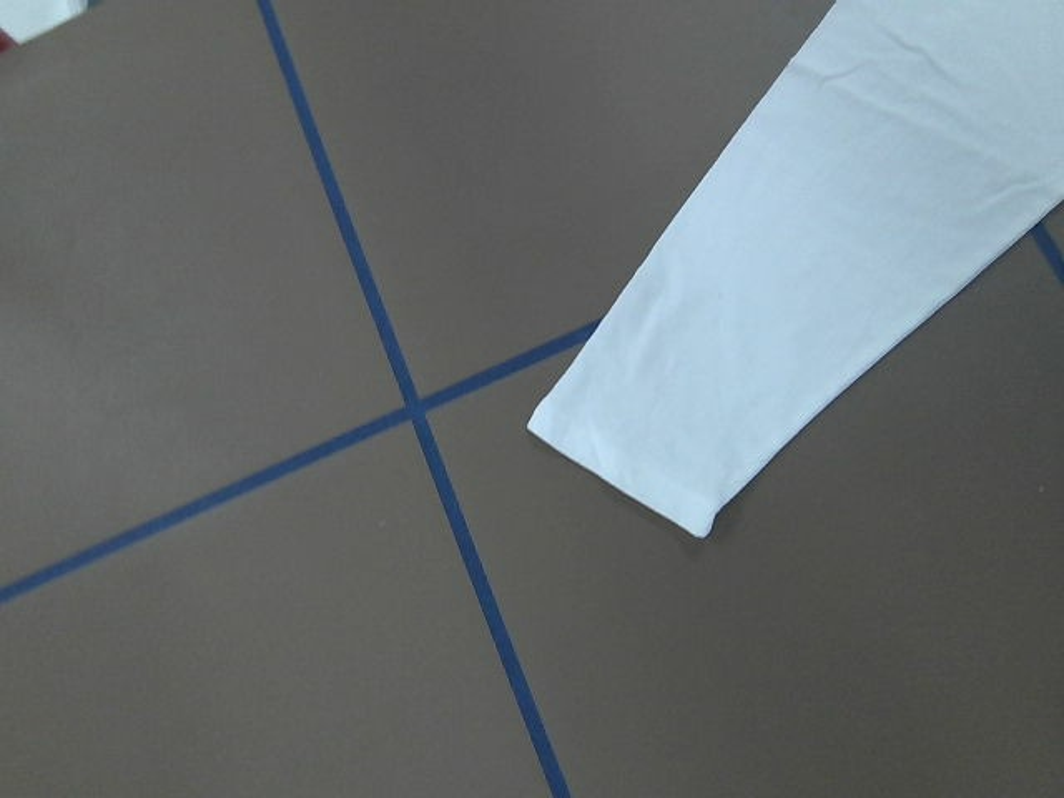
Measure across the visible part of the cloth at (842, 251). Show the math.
Real span ≈ 16.5 cm
Edges: (719, 157), (928, 317)
Span in the image = √((928 - 719)² + (317 - 157)²) = 263 px
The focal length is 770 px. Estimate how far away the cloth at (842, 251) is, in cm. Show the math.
Depth = focal length · real span / span in the image = 770 · 16.5 / 263 = 48.3 cm
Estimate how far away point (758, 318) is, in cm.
48.6
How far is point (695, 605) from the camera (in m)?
0.460
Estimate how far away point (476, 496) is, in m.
0.490
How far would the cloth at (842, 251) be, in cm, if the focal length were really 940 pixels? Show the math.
Depth = focal length · real span / span in the image = 940 · 16.5 / 263 = 59.0 cm
